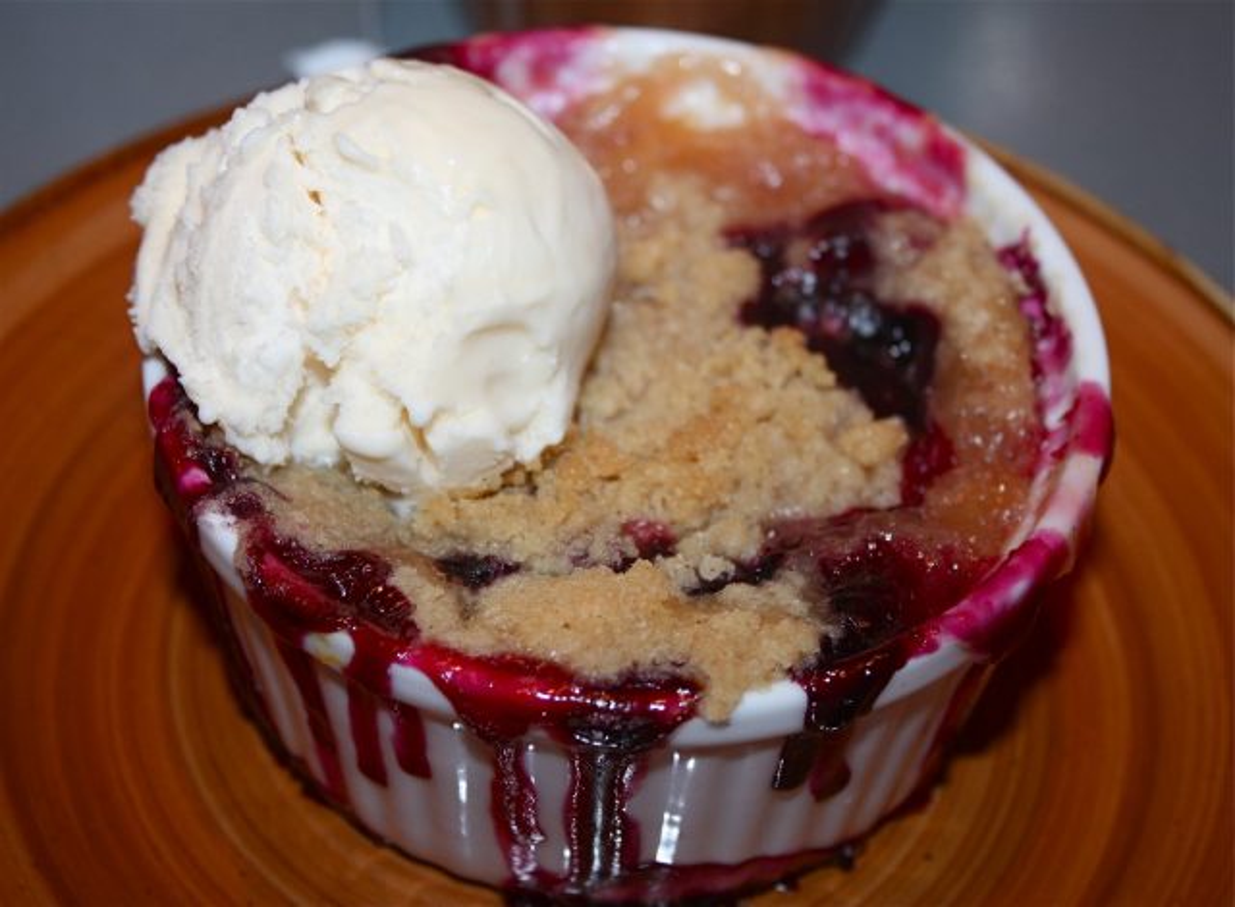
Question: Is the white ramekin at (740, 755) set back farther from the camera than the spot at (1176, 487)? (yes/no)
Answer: No

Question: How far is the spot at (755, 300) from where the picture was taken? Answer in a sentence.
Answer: The distance between the lens and the spot at (755, 300) is 273mm.

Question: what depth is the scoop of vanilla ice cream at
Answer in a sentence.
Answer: The distance between the lens and the scoop of vanilla ice cream is 231mm.

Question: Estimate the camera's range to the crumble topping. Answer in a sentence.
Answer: The depth of the crumble topping is 250mm.

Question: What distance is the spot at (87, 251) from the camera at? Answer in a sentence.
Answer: Looking through the camera, the spot at (87, 251) is about 310mm away.

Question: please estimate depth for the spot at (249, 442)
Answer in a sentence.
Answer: The camera is separated from the spot at (249, 442) by 236mm.

